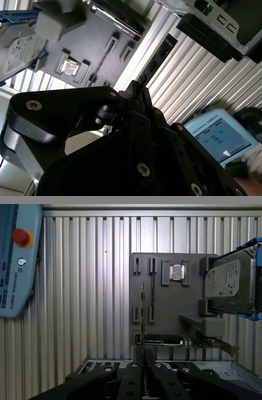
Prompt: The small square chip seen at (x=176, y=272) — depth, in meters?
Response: Roughly 0.363m.

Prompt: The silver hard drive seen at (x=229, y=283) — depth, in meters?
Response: Roughly 0.276m.

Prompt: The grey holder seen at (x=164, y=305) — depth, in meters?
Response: Roughly 0.374m.

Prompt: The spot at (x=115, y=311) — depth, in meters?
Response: Roughly 0.381m.

